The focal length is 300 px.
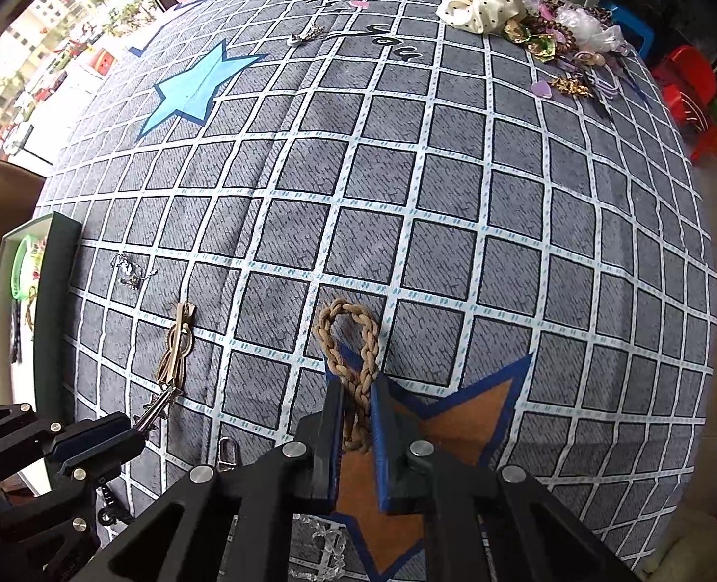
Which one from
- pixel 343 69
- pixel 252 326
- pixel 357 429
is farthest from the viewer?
pixel 343 69

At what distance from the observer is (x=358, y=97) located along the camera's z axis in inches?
6.21

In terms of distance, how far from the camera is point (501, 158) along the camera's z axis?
0.467 feet

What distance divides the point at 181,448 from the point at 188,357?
0.183 ft

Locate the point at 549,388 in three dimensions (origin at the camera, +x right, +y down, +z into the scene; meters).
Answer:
(0.095, 0.046, 0.121)

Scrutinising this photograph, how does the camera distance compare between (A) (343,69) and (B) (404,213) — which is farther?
(A) (343,69)

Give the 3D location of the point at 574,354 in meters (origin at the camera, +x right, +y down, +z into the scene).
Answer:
(0.110, 0.030, 0.122)

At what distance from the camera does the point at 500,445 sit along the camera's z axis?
11.9 centimetres

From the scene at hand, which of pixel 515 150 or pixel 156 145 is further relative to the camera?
pixel 156 145

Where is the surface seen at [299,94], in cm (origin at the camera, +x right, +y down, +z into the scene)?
(-3.7, -12.9, 16.3)

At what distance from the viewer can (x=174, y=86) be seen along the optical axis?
0.610ft

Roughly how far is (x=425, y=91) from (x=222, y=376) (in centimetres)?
20.2

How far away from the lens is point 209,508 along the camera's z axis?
0.162 ft

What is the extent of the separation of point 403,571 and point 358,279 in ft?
0.534

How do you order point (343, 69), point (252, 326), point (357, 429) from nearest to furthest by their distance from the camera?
point (357, 429), point (252, 326), point (343, 69)

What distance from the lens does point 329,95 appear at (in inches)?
6.31

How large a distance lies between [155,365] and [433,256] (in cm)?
16.4

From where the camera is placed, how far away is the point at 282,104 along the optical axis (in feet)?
0.535

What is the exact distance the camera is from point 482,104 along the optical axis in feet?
0.491

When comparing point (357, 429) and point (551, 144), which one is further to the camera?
point (551, 144)

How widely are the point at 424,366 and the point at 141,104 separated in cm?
32.5

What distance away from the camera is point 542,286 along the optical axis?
130 mm

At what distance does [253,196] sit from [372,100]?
91mm
